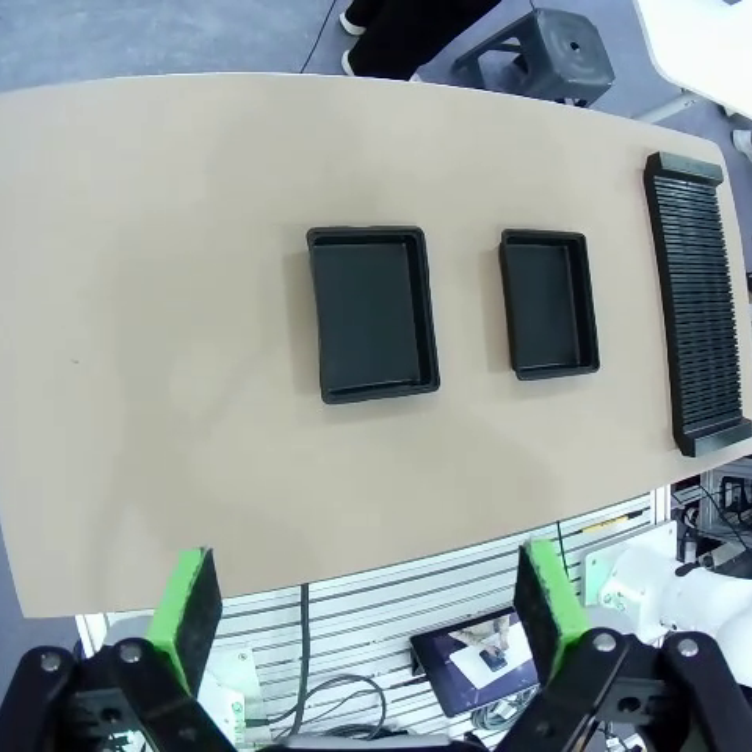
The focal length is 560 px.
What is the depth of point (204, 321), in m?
0.579
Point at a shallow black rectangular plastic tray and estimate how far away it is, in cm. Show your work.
Location: (368, 270)
Edge pixels: (363, 227), (381, 397)
Apparent size = √((381 - 363)² + (397 - 227)²) = 171 px
Physical size ≈ 19.0 cm
Depth = focal length × physical size / apparent size = 560 × 19.0 / 171 = 62.2 cm
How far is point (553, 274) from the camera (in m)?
0.724
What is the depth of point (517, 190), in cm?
70.7
